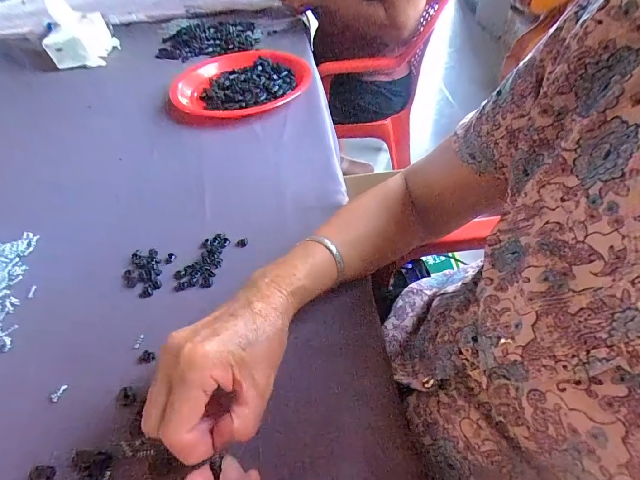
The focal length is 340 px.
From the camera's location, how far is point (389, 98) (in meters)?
0.90

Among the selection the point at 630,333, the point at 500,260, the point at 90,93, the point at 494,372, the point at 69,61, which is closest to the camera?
the point at 630,333

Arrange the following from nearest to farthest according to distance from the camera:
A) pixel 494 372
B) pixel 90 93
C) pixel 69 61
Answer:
pixel 494 372 → pixel 90 93 → pixel 69 61

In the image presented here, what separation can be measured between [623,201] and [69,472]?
412 mm

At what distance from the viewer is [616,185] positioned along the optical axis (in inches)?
7.28

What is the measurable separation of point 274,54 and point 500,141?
22.50 inches

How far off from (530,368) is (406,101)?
0.87m

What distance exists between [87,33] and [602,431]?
114.5 centimetres

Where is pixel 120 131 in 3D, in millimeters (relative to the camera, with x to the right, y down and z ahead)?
(-345, -188, 591)

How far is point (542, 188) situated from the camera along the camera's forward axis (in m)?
0.23

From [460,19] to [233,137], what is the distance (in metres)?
2.14

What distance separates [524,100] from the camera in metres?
0.25

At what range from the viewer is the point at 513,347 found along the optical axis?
20.4 centimetres

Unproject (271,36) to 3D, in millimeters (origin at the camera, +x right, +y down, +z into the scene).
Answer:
(-123, -517, 870)

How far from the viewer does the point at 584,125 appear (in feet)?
0.65

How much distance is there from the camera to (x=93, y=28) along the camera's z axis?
83.6 centimetres

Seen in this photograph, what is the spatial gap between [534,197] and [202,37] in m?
0.87

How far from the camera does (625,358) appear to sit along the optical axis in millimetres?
170

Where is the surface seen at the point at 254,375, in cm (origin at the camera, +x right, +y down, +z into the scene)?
(-4.4, 9.1, 22.8)

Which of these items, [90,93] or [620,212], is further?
[90,93]

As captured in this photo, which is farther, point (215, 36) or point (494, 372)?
point (215, 36)

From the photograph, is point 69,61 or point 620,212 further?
point 69,61

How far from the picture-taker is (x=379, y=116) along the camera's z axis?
0.94 metres
